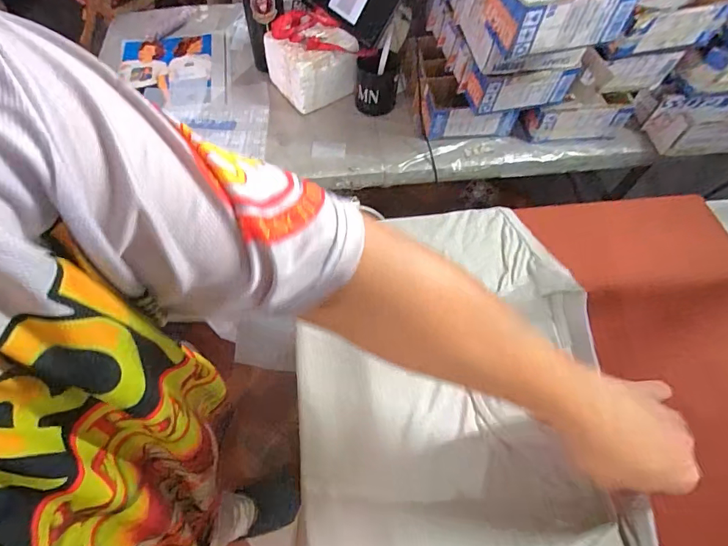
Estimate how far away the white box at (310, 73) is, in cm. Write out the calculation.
Edges: (268, 72), (356, 72)
True size ≈ 17.4 cm
Size in pixels = 356 − 268 = 88 px
Focal length ≈ 430 px
Depth = focal length × true size / size in pixels = 430 × 17.4 / 88 = 85.0 cm
